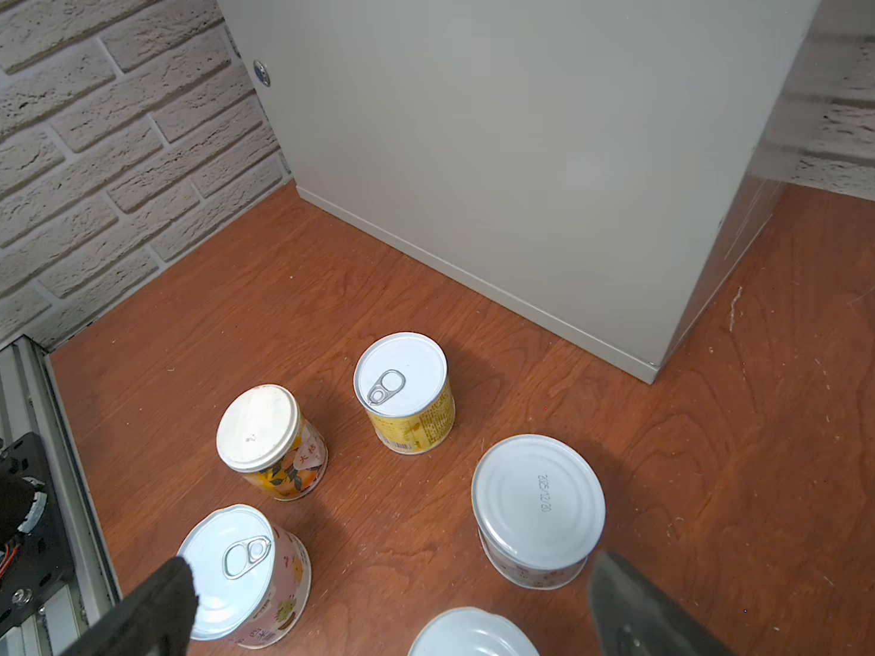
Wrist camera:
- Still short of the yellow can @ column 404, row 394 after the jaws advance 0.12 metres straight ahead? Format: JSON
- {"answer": true}
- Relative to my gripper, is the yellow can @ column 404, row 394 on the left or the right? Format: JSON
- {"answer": "right"}
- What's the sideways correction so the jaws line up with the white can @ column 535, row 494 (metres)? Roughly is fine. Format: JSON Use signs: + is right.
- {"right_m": 0.09}
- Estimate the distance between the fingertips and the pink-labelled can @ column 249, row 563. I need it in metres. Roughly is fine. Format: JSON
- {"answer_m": 0.20}
